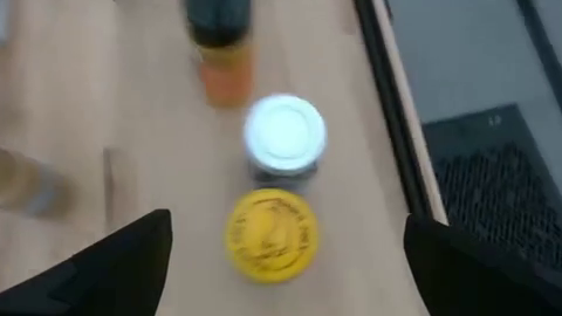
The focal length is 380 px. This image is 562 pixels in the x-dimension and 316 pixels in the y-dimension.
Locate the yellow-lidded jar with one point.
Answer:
(272, 235)

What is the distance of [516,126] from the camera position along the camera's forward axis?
2.204ft

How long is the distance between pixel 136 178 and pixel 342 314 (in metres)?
0.291

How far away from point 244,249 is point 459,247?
0.129m

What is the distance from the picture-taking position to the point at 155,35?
1.668ft

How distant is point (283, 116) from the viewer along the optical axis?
213 millimetres

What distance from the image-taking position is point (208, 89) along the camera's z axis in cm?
30.2

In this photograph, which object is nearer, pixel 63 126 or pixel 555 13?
pixel 63 126

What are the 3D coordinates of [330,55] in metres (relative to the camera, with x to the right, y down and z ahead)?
(0.045, -0.094, 0.353)

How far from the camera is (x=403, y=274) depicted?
0.300 meters

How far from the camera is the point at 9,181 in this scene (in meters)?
0.330

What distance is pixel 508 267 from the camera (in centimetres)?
7.6

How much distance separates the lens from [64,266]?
0.223 ft

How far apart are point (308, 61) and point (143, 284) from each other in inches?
11.63

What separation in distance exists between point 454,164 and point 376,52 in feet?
0.858

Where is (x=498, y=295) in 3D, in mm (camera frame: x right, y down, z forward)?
(41, 26, 74)

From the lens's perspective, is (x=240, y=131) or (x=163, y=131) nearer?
(x=240, y=131)

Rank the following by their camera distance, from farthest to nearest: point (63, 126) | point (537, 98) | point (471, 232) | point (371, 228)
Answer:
point (537, 98) > point (471, 232) > point (63, 126) > point (371, 228)
